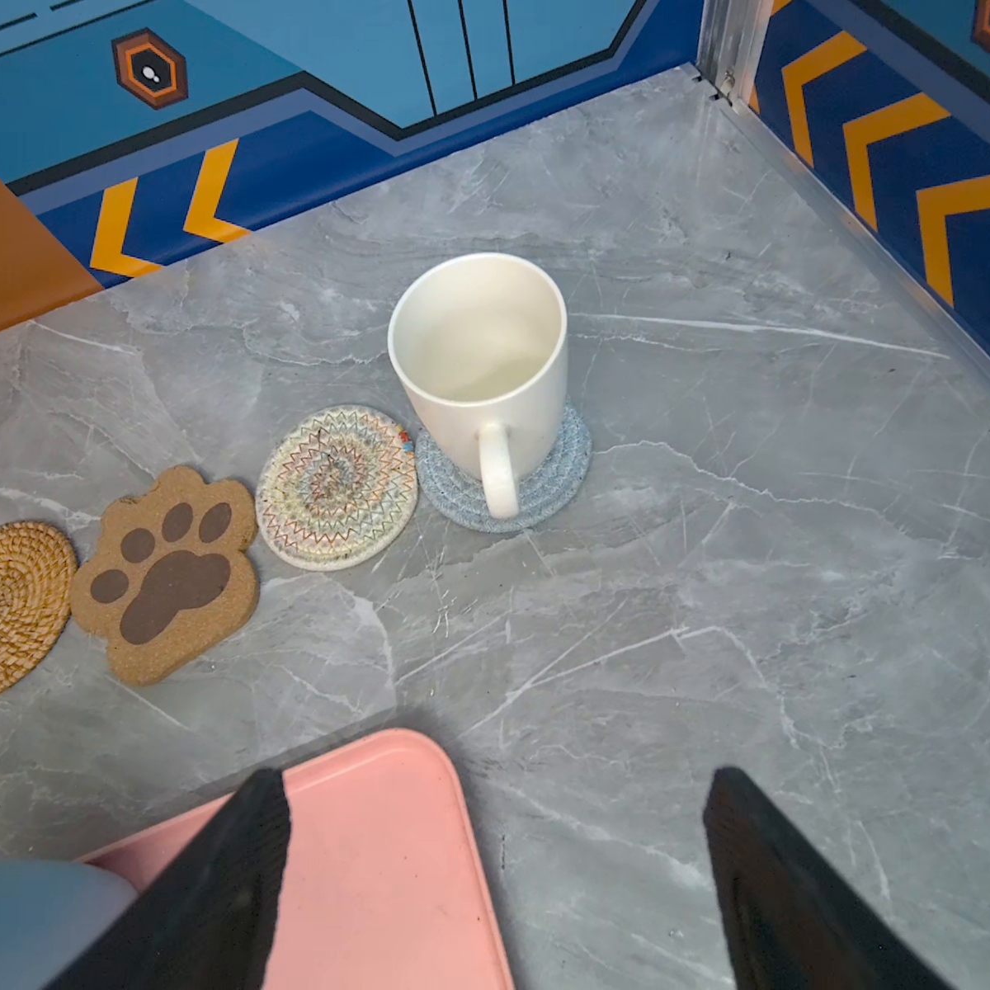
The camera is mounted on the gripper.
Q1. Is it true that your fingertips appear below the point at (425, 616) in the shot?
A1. Yes.

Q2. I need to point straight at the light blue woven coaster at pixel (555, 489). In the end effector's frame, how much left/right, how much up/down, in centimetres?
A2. Aligning the claw with the light blue woven coaster at pixel (555, 489) in the tool frame takes 3.3 centimetres right and 6.3 centimetres down.

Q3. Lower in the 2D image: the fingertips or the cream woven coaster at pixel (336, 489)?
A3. The fingertips are lower in the 2D image.

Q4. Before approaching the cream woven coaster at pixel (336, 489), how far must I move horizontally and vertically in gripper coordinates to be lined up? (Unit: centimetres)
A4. To center the cream woven coaster at pixel (336, 489) on the tool axis, the gripper moves 10.1 centimetres left and 7.2 centimetres down.

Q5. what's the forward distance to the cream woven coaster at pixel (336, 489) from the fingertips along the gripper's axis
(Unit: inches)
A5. Estimated 9.6 inches.

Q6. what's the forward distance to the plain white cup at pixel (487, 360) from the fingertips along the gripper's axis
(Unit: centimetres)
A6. 24.1 centimetres ahead.

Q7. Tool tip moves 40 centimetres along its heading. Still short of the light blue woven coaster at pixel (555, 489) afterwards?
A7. No

